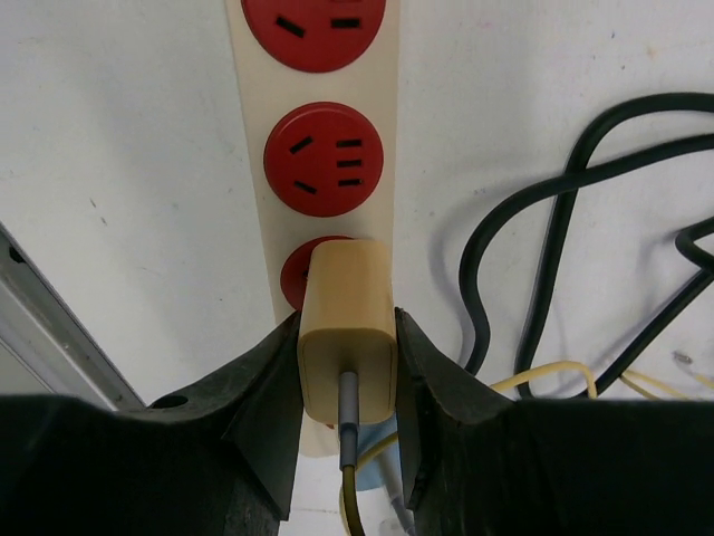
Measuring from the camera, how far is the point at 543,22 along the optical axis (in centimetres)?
15.0

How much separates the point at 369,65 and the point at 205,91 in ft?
0.193

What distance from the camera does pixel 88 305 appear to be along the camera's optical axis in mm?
183

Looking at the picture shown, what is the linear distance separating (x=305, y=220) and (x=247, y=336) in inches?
3.43

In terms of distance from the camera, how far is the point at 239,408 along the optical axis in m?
0.074

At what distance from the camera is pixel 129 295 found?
0.603 feet

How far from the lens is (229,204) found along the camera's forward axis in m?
0.168

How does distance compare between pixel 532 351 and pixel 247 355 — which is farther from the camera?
pixel 532 351

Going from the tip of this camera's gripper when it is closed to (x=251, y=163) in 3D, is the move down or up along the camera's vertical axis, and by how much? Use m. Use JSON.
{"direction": "up", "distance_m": 0.049}

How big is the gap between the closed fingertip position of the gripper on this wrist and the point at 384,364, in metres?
0.054

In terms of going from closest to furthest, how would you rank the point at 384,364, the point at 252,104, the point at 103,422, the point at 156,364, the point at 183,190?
the point at 103,422
the point at 384,364
the point at 252,104
the point at 183,190
the point at 156,364

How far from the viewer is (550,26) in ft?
0.496

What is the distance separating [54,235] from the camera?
0.163 metres

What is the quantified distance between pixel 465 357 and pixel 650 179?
0.409 feet

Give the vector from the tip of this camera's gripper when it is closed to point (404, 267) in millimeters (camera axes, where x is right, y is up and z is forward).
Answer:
(23, 18, 51)

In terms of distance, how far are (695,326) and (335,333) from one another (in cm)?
25.6

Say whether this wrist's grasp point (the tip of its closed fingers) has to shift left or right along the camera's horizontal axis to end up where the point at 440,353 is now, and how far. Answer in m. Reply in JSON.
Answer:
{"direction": "right", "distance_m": 0.024}

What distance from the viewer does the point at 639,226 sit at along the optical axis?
0.210 meters

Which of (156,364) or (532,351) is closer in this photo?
(156,364)

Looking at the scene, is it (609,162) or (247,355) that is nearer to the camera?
(247,355)

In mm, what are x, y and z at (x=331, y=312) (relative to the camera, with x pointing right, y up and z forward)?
(-9, -12, 119)

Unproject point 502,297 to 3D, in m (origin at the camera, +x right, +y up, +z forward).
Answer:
(0.069, -0.016, 0.222)

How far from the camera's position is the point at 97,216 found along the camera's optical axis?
16.2cm

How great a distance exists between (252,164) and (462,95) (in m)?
0.081

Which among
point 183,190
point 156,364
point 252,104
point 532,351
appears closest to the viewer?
point 252,104

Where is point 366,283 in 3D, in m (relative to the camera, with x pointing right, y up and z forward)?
(0.000, -0.005, 0.129)

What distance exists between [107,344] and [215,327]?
0.048 metres
